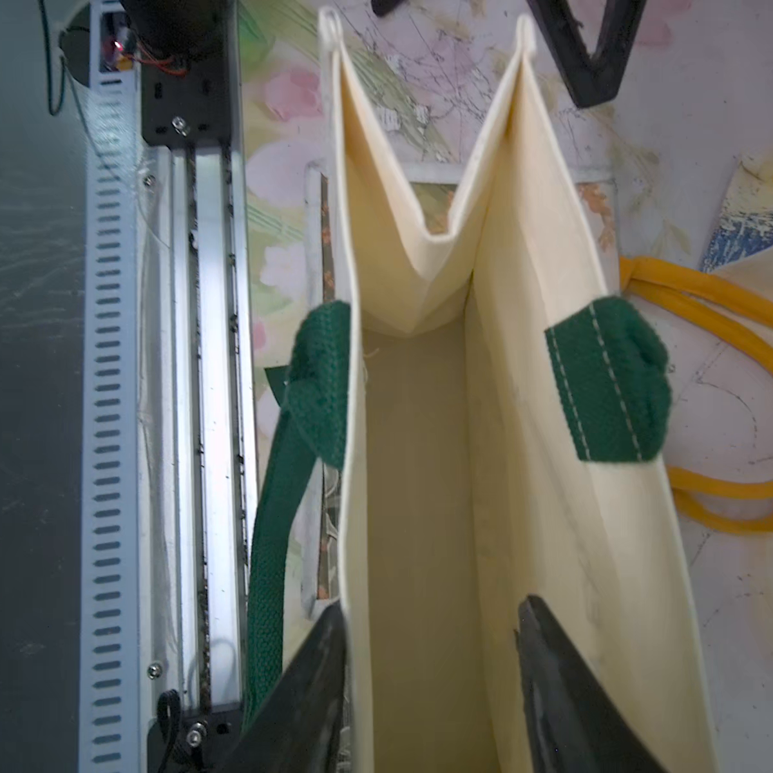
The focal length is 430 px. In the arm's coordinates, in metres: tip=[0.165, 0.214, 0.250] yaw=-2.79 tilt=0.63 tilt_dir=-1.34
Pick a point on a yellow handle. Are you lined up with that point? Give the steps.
Yellow handle: at (664, 283)
Where the gripper would land if lowered vertically: (403, 503)
Error right in the image ≈ 0.203 m
Error up in the image ≈ 0.162 m
Image right, in the arm's axes = (cos(yaw), sin(yaw)) = (cos(-2.79), sin(-2.79)) = (-0.939, -0.344)
Image up, in the arm's axes = (-sin(yaw), cos(yaw)) = (0.344, -0.939)
Move = error right × image right + error up × image up = 0.203 × (-0.939, -0.344) + 0.162 × (0.344, -0.939) = (-0.135, -0.222) m
Goal = tip + move = (0.165, 0.214) + (-0.135, -0.222) = (0.030, -0.008) m
Length of the move = √((-0.135)² + (-0.222)²) = 0.260 m
Lined up (within 0.02 m)? 0.260 ≥ 0.02, so no
